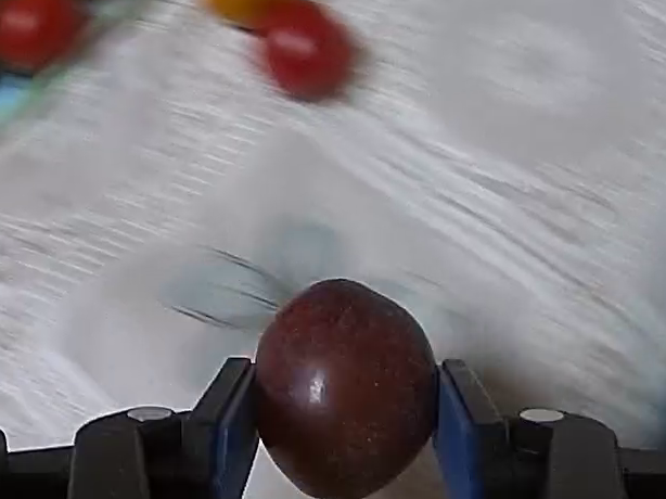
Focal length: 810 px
Query: Sweeping your eyes across the image from left to right, which do you reach first, the dark wrinkled fruit at x=342, y=361 or the red tomato at x=34, y=23?
Result: the red tomato
Query: If pixel size alone were used to judge real size, would that method underestimate or overestimate the dark wrinkled fruit at x=342, y=361 relative to the red tomato at x=34, y=23?
Result: overestimate
Query: To put the dark wrinkled fruit at x=342, y=361 on the opposite side of the red tomato at x=34, y=23 in the camera's view, should it be moved right or left?
Result: left
